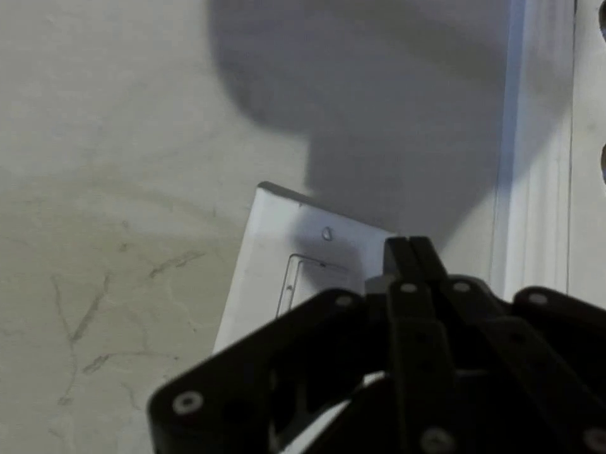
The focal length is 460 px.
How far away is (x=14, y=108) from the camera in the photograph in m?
0.200

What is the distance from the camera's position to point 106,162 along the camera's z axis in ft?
0.680

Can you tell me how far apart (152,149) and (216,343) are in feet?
0.305

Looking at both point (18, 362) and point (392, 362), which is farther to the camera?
point (18, 362)

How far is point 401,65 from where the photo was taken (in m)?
0.282

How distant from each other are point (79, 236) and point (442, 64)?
0.234 meters

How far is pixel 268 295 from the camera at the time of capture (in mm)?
217

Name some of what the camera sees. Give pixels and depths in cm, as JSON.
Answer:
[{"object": "wall", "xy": [78, 208], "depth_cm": 20.0}, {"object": "rocker", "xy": [314, 282], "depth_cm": 22.6}, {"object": "white switch plate", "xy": [264, 261], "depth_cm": 22.0}]

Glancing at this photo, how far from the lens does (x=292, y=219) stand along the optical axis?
0.231 m

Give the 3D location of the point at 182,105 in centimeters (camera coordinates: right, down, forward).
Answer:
(-5.7, -5.8, 22.5)

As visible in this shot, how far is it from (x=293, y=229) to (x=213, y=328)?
0.199 feet

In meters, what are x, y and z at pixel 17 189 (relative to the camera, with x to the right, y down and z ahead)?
(-0.115, -0.015, 0.194)

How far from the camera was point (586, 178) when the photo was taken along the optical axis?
0.329 meters

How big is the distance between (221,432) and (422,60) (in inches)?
10.40

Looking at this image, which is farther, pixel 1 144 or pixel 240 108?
pixel 240 108

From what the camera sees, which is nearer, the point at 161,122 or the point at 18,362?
the point at 18,362

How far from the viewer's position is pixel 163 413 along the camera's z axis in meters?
0.083

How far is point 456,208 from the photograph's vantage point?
0.273 meters
